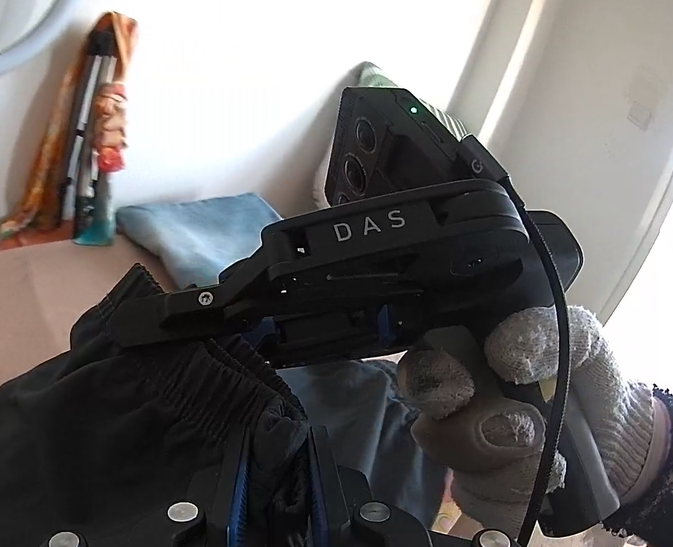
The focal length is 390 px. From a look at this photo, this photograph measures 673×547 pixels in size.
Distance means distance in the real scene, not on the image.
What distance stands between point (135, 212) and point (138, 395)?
441 mm

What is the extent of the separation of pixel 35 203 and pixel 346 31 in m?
0.627

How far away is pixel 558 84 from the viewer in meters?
1.109

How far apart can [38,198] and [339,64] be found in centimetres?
59.5

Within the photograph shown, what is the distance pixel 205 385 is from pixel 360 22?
31.07 inches

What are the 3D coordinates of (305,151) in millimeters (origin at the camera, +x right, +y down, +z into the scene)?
(-58, -254, 783)

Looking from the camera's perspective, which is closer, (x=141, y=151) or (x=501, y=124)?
(x=141, y=151)

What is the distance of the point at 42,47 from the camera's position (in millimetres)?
281

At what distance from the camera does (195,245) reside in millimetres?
465

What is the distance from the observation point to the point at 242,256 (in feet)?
1.645

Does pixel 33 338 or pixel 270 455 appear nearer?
pixel 270 455

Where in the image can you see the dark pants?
(32, 472)

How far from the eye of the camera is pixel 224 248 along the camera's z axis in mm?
500

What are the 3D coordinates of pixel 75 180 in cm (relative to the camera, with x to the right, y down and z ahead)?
(-32.0, -13.1, 40.4)

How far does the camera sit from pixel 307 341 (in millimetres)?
139

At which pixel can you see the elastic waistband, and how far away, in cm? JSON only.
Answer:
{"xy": [216, 377], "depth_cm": 12.2}

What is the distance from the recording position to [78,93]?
36.6 centimetres

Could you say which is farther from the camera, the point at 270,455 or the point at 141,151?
the point at 141,151

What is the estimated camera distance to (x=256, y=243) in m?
0.542
